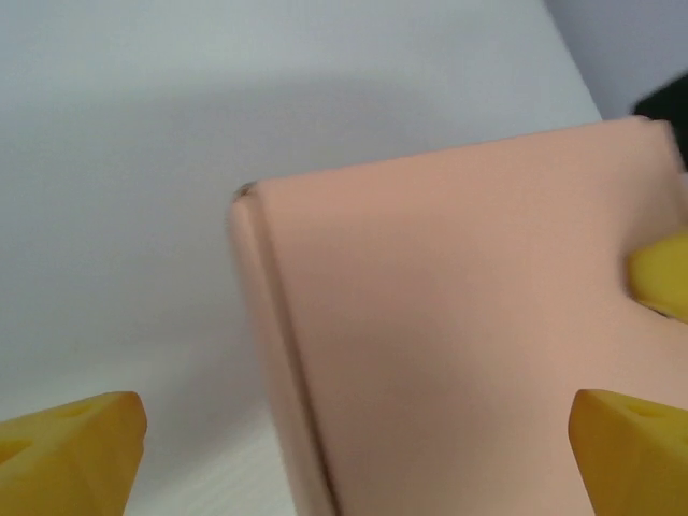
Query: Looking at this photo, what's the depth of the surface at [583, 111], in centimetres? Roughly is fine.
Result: About 59 centimeters.
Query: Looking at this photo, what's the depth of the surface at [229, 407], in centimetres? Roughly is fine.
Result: About 19 centimeters.
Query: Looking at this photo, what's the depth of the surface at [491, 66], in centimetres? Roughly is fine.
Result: About 46 centimeters.
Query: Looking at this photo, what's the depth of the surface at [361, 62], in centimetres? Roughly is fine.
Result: About 32 centimeters.
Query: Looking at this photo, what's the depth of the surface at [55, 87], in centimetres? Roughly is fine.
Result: About 19 centimeters.
